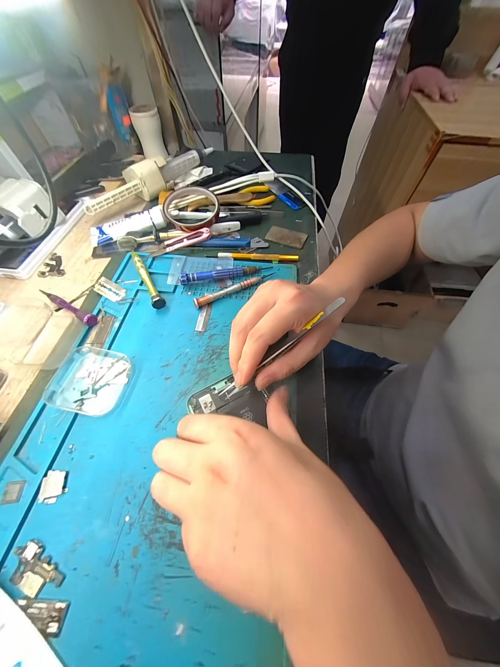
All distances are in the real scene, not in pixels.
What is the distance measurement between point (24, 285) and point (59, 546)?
314 mm

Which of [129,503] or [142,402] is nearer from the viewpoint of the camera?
[129,503]

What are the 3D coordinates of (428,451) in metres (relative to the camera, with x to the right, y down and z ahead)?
(0.213, 0.141, 0.275)

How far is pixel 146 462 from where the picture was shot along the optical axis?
194mm

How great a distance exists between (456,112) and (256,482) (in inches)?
37.02

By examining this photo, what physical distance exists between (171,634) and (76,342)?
0.835 feet

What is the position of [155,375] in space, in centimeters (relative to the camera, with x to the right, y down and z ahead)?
(-10.0, 4.3, 23.6)

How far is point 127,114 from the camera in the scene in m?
0.428

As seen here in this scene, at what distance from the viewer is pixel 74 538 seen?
169mm

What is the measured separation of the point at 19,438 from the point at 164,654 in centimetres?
19.9

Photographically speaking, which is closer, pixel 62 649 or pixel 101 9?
pixel 62 649

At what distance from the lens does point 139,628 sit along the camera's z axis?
0.145 m

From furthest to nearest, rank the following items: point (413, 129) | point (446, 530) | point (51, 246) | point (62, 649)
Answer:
1. point (413, 129)
2. point (51, 246)
3. point (446, 530)
4. point (62, 649)

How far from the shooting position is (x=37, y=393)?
0.754 ft

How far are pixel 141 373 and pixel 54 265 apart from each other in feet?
0.779

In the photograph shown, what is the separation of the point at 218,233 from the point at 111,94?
33.0 centimetres

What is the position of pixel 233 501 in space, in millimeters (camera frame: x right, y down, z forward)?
(-9, 86, 117)

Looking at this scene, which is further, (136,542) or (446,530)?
(446,530)

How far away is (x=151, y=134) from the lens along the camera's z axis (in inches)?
17.36

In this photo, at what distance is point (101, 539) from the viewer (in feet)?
0.553

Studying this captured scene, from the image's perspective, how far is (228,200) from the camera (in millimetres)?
384

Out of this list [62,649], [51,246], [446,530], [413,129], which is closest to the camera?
[62,649]

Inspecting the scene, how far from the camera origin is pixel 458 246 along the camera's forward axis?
0.265 metres
